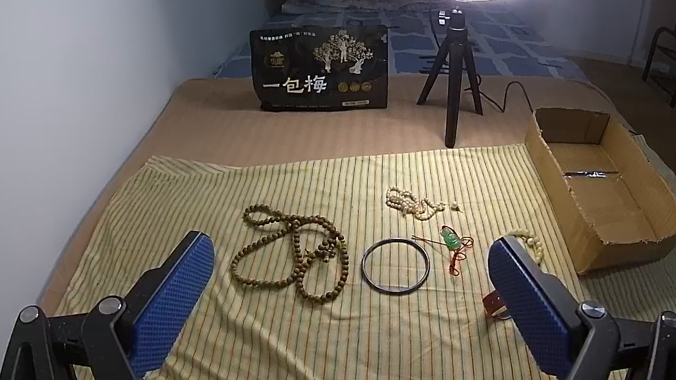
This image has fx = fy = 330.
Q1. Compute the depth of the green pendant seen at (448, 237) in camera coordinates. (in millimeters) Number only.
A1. 352

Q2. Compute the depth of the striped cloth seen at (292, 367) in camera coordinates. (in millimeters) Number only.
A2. 241

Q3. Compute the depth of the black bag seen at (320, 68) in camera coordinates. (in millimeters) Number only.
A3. 554

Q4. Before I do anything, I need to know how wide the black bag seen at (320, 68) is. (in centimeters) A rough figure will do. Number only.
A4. 15

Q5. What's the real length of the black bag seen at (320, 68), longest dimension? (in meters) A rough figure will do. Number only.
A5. 0.23

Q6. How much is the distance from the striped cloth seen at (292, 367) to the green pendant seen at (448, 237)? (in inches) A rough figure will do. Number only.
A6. 9

